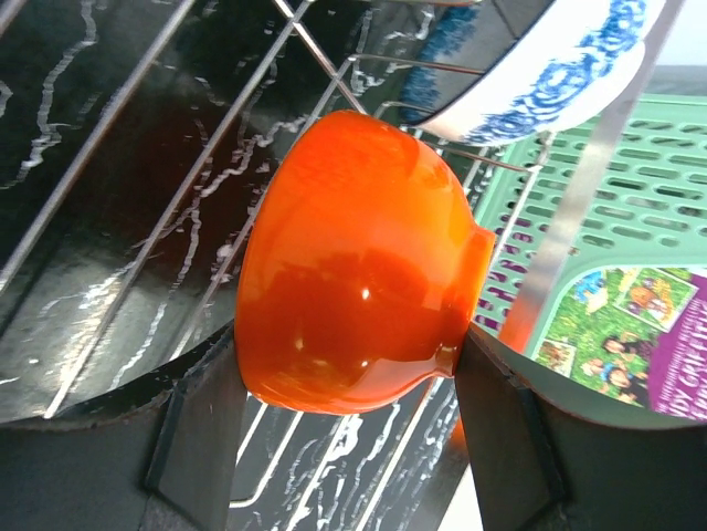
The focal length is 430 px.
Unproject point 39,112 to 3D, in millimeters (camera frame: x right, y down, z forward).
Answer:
(-98, -48, 131)

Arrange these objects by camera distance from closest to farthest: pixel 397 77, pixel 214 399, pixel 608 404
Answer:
pixel 608 404 < pixel 214 399 < pixel 397 77

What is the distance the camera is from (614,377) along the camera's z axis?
32.3 cm

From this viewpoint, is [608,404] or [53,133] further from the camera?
[53,133]

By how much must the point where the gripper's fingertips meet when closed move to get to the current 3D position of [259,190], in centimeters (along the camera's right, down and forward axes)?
(-4.4, -5.6, 5.1)

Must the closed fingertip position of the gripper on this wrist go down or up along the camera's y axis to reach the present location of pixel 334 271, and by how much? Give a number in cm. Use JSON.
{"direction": "up", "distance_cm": 1.9}

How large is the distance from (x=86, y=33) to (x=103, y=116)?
25 mm

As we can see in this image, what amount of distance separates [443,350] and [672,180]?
0.271m

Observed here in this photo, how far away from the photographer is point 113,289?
0.164m

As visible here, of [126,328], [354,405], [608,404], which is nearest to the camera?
[608,404]

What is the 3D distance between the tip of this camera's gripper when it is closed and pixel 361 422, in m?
0.211

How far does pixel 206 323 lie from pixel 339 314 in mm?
114

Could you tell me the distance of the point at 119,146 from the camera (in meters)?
0.151

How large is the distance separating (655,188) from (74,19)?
0.342 meters

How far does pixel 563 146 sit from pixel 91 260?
343mm

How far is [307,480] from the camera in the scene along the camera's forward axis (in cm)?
30.5

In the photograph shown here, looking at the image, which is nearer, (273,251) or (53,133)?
(273,251)

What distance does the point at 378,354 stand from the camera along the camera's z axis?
0.114 meters

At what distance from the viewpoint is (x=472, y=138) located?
16.9 centimetres

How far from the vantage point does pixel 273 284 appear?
0.351 ft

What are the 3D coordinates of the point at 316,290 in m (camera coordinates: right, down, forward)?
(-0.010, 0.005, 0.107)

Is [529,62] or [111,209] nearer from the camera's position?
[529,62]

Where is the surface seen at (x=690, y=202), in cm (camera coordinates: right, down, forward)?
(22.3, -4.5, 28.7)

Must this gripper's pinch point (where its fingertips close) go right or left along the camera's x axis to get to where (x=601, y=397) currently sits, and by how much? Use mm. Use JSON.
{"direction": "right", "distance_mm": 48}

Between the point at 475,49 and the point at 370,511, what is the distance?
0.385 meters

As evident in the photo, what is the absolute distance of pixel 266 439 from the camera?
0.258 meters

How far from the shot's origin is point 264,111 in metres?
0.189
